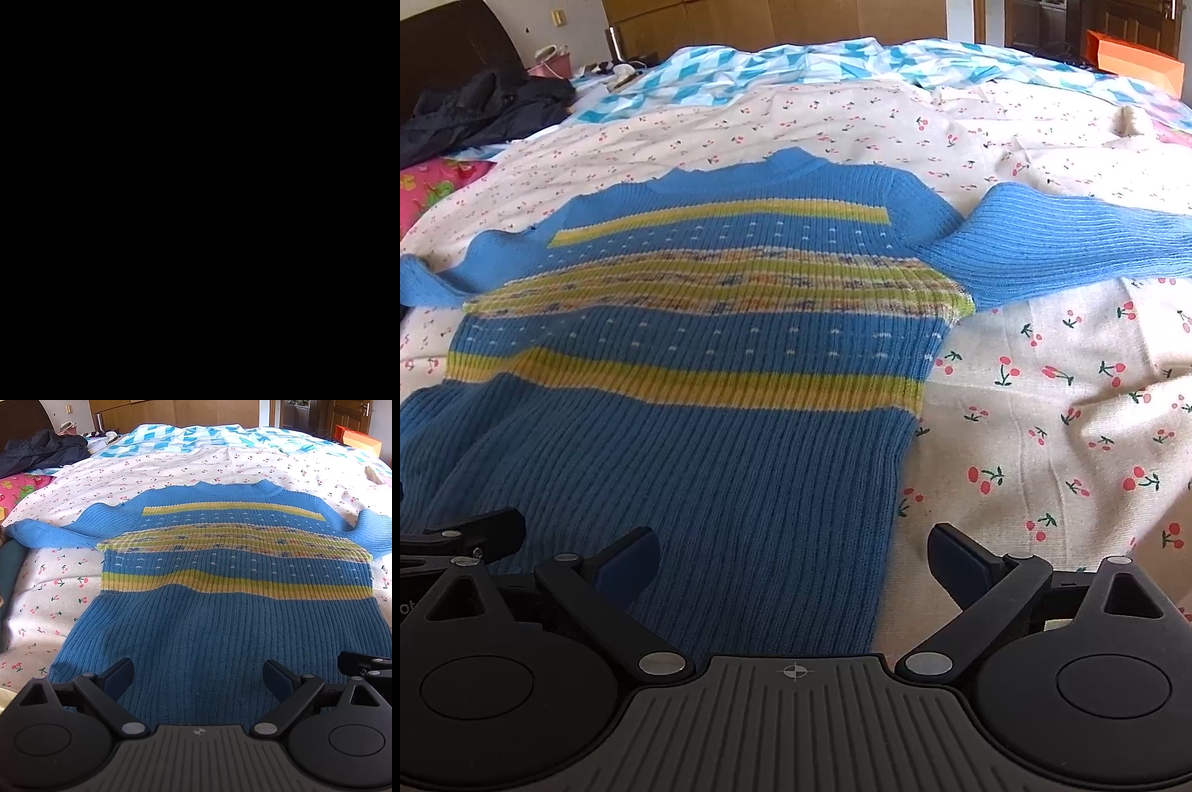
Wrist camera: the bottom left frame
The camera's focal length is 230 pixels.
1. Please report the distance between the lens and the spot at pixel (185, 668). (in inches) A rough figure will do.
The spot at pixel (185, 668) appears at a camera distance of 6in.
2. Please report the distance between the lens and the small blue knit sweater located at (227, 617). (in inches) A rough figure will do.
The small blue knit sweater located at (227, 617) appears at a camera distance of 8in.
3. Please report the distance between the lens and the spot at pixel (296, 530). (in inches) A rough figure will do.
The spot at pixel (296, 530) appears at a camera distance of 11in.
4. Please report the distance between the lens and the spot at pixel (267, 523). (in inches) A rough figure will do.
The spot at pixel (267, 523) appears at a camera distance of 12in.
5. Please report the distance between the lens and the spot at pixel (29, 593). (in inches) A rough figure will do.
The spot at pixel (29, 593) appears at a camera distance of 10in.
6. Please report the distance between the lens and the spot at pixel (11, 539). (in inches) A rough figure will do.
The spot at pixel (11, 539) appears at a camera distance of 12in.
